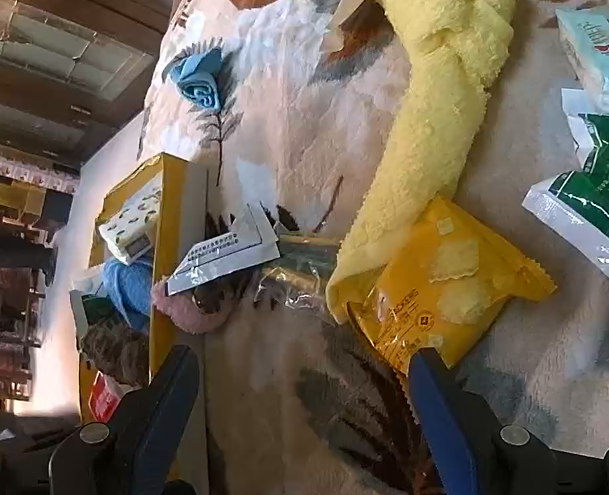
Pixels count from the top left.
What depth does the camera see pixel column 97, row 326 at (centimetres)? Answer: Approx. 26.4 centimeters
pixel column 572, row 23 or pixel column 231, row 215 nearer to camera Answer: Pixel column 572, row 23
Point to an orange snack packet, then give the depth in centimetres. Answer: column 447, row 287, 14.8 centimeters
